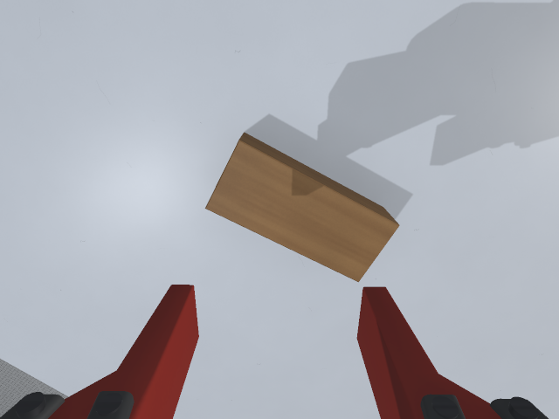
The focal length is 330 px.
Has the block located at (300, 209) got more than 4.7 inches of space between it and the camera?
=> yep
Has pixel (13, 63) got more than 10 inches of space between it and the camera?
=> nope
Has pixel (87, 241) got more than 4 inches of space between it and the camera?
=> yep
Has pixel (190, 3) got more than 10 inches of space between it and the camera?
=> nope
